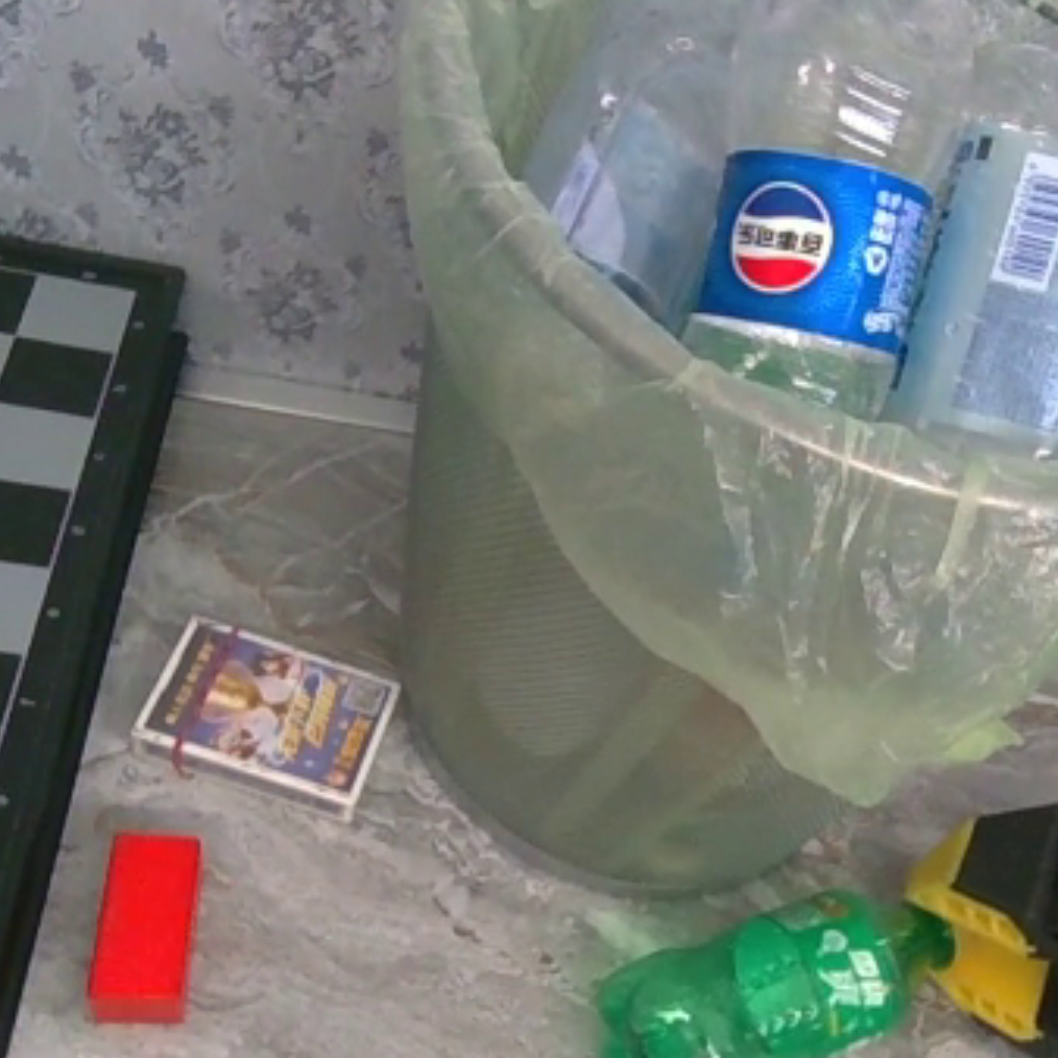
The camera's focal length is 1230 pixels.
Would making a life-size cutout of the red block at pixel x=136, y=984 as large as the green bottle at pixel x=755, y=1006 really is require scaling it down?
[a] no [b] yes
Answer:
[a]
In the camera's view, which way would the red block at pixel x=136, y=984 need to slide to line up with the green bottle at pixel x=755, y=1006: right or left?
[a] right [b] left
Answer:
[a]
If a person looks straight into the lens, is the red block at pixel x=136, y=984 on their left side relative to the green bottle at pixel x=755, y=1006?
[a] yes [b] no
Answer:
[b]
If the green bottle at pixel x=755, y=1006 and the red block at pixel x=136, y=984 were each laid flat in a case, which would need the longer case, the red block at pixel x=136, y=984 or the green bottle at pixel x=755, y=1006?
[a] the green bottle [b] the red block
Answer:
[a]
